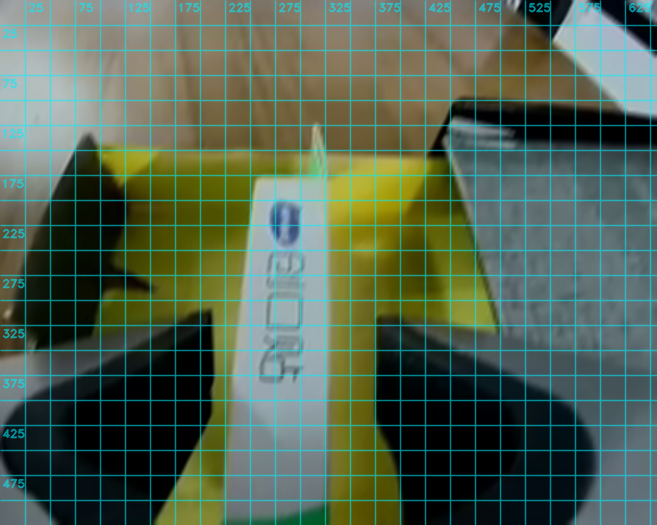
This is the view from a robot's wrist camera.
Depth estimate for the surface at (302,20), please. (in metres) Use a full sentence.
From the viewpoint of this photo, the surface at (302,20) is 0.272 m away.

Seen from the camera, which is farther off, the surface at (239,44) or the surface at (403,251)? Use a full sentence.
From the camera's viewpoint, the farther of the surface at (239,44) and the surface at (403,251) is the surface at (239,44).

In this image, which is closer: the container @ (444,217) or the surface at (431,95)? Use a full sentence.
Of the two, the container @ (444,217) and the surface at (431,95), the one nearest the camera is the container @ (444,217).

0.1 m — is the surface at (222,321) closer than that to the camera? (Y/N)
N

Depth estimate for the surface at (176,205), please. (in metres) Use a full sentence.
The surface at (176,205) sits 0.169 m from the camera.

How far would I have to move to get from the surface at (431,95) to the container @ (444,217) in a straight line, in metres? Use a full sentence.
Taking depth into account, the surface at (431,95) and the container @ (444,217) are 0.114 m apart.

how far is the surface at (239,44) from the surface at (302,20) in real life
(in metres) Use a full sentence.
The surface at (302,20) and the surface at (239,44) sit about 0.069 m from each other.

